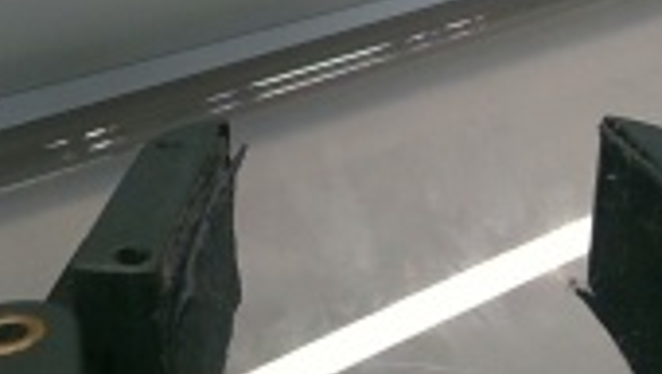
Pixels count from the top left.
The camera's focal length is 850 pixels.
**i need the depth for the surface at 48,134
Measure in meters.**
roughly 0.150 m

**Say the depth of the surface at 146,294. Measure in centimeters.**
roughly 7.1 cm

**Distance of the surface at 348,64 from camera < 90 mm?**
nope

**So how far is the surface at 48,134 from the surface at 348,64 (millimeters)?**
roughly 60 mm

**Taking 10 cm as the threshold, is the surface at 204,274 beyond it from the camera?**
nope

